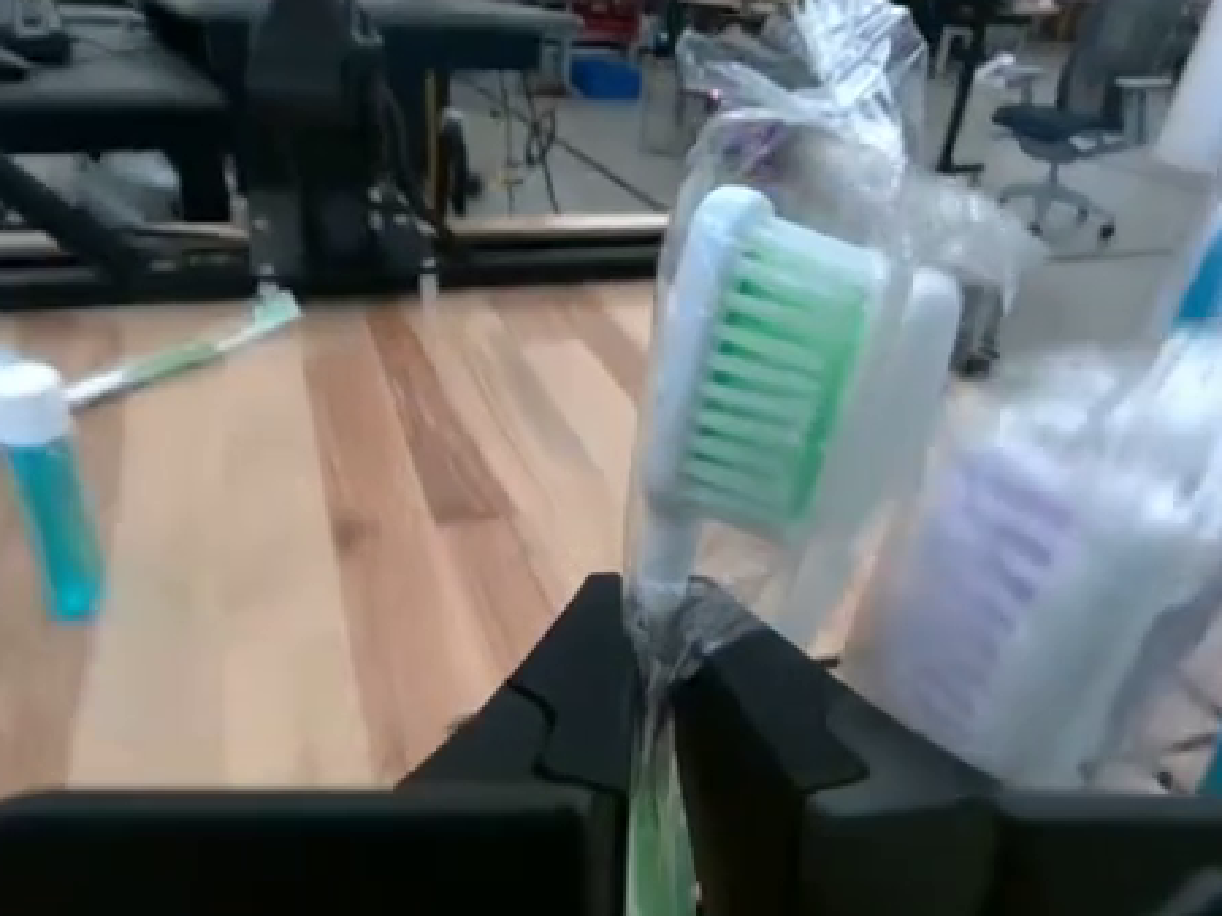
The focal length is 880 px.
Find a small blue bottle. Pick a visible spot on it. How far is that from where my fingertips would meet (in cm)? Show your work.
Where the fingertips would meet: pixel (652, 611), depth ≈ 10.9 cm
Small blue bottle: pixel (20, 391), depth ≈ 28.7 cm
Forward = object depth - fingertip depth = 28.7 - 10.9 = 17.8 cm
Right of the fingertips ≈ -19.1 cm
Down from the fingertips ≈ -4.2 cm
Distance = sqrt(forward^2 + right^2 + down^2) = sqrt(17.8^2 + (-19.1)^2 + (-4.2)^2) = 26.4 cm
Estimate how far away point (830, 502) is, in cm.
8.9
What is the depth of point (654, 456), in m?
0.089
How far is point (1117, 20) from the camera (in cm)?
355.6
